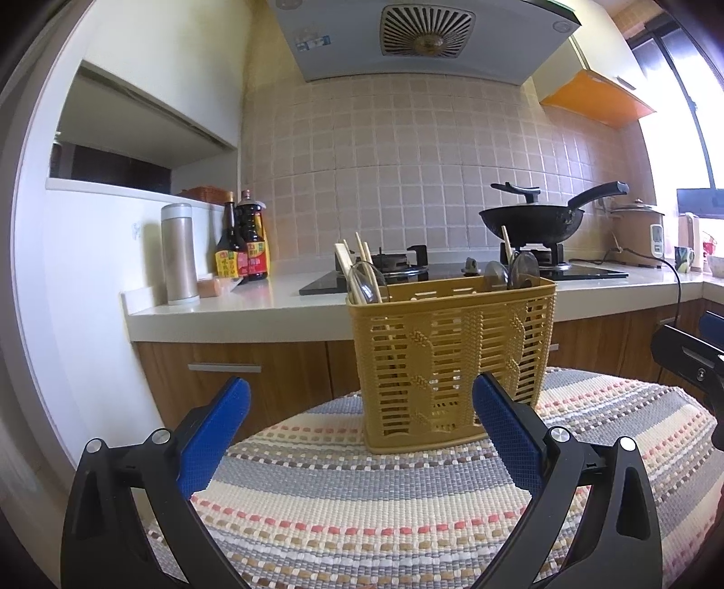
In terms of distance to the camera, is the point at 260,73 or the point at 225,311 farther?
the point at 260,73

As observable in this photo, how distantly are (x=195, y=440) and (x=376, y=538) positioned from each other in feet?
0.512

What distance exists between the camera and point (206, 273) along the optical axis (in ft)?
2.281

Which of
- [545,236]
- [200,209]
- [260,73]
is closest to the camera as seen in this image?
[545,236]

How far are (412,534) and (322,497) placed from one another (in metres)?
0.079

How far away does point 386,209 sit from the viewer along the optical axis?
90.9cm

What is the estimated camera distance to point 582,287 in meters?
0.349

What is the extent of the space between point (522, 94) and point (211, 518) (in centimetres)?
145.0

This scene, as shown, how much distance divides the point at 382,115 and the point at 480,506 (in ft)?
3.514

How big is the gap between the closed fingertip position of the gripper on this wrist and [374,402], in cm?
10.7

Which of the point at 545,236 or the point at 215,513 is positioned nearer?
the point at 215,513

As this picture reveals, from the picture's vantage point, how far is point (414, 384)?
0.710ft

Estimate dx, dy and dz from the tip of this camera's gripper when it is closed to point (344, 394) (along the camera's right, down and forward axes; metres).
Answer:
(-0.027, 0.109, 0.283)

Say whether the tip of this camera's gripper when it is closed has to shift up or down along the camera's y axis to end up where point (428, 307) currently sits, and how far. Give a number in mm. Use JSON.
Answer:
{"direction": "up", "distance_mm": 30}

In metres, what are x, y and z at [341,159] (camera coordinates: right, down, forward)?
(-0.071, -0.492, 0.880)

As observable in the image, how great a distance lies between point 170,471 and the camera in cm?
5.1

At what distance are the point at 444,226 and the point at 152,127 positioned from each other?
1001mm

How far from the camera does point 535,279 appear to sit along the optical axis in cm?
22.3

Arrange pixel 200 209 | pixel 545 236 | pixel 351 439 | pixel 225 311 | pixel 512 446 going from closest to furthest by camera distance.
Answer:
1. pixel 512 446
2. pixel 351 439
3. pixel 225 311
4. pixel 545 236
5. pixel 200 209

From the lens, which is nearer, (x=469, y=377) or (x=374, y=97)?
(x=469, y=377)

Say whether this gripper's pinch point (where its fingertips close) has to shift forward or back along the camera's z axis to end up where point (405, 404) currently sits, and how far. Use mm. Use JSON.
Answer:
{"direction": "forward", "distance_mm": 92}

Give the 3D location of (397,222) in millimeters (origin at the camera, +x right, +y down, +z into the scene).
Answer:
(119, -265, 916)

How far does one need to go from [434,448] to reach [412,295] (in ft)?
0.492

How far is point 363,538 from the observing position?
14.3cm

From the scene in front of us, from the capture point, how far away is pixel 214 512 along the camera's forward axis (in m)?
0.157

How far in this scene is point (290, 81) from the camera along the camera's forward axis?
2.677 feet

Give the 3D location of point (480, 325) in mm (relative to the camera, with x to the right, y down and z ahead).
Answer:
(93, 19, 203)
